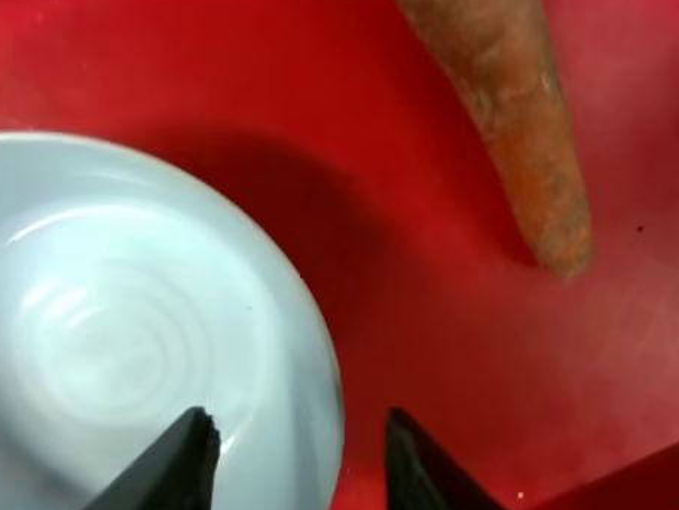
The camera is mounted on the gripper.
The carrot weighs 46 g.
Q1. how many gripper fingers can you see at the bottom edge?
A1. There are two gripper fingers.

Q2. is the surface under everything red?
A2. yes, it's red

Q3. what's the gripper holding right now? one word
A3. nothing

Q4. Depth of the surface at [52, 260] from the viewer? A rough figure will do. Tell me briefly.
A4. The camera depth at the surface at [52, 260] is 5 inches.

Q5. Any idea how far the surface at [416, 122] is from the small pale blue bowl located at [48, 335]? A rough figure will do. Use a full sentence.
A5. The distance from the surface at [416, 122] to the small pale blue bowl located at [48, 335] is 5 inches.

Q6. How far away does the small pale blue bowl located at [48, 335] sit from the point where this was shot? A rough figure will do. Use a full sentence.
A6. The camera depth at the small pale blue bowl located at [48, 335] is 5 inches.

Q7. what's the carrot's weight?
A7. 46 g

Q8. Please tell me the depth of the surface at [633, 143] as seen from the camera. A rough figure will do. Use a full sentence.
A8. The range from the camera to the surface at [633, 143] is 6 inches.

